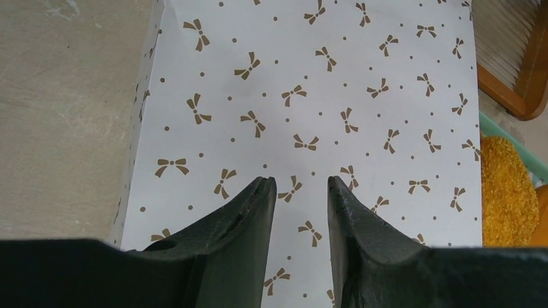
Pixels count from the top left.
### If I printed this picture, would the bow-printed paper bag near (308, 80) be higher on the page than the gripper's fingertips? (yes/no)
yes

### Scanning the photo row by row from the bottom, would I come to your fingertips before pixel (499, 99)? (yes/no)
yes

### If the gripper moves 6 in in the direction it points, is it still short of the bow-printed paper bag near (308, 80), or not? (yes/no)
no

